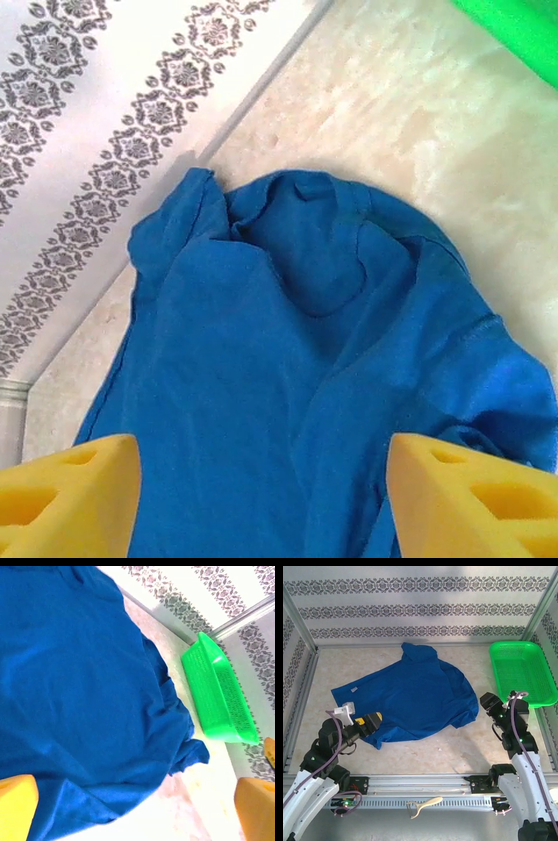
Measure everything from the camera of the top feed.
left or right the cloth located at [284, 372] = right
